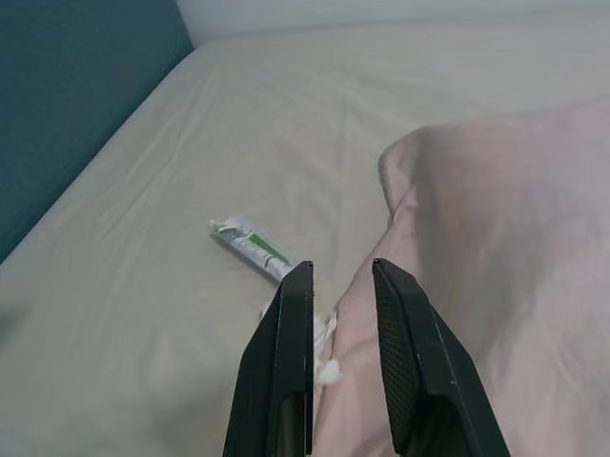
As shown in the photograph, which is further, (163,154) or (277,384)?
(163,154)

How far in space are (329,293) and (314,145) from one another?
256 millimetres

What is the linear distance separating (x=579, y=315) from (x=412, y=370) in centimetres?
16.3

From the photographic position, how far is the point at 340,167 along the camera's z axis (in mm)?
504

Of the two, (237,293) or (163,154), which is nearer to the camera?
(237,293)

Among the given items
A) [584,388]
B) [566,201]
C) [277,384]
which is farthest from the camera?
[566,201]

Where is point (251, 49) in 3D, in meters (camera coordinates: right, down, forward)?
(-0.118, -0.378, 0.826)

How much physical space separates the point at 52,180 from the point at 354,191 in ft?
1.342

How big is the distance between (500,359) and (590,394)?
3.7cm

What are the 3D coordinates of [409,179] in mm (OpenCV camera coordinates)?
(117, -53, 442)

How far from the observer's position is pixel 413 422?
71 mm

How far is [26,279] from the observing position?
422mm

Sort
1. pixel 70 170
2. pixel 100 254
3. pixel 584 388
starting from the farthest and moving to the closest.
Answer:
pixel 70 170 > pixel 100 254 > pixel 584 388

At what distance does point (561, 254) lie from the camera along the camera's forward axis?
21.0cm

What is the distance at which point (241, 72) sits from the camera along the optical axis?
2.501ft

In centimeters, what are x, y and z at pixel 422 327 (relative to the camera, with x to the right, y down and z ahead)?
(2.3, 2.1, 7.8)

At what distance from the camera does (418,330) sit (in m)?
0.077

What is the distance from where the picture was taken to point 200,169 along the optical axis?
0.542m

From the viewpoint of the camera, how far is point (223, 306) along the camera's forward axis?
1.214ft

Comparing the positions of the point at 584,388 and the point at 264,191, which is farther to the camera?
the point at 264,191

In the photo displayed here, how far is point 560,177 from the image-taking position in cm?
25.0

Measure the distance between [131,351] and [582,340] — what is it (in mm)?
337

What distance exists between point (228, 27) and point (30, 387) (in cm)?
80.3
